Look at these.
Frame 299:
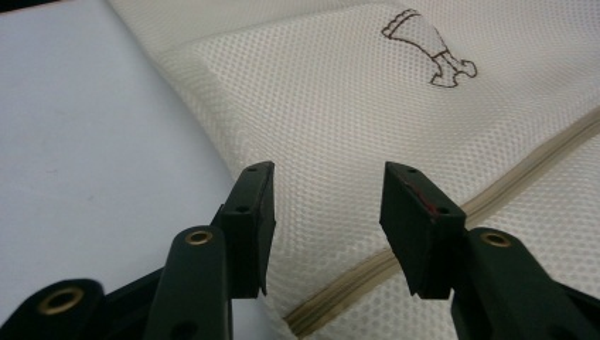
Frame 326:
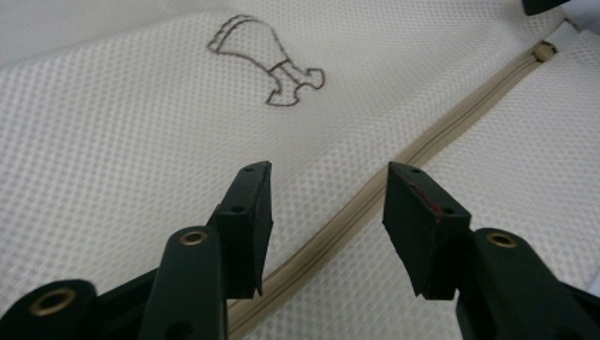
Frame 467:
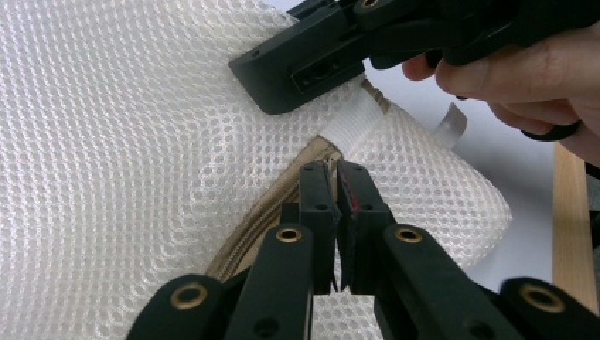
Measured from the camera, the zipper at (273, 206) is 12.4 centimeters away.
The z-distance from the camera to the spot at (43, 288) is 11.9 centimeters.
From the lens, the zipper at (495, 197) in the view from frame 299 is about 16.8 centimeters away.
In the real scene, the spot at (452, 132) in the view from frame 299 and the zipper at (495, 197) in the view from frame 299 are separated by 5.1 centimeters, point to point.
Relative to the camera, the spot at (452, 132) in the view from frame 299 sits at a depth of 20.0 centimeters.
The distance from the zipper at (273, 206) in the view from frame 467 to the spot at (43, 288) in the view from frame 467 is 9.5 centimeters.
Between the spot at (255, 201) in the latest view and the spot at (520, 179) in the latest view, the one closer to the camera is the spot at (255, 201) in the latest view.
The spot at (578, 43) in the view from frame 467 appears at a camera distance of 9.2 centimeters.
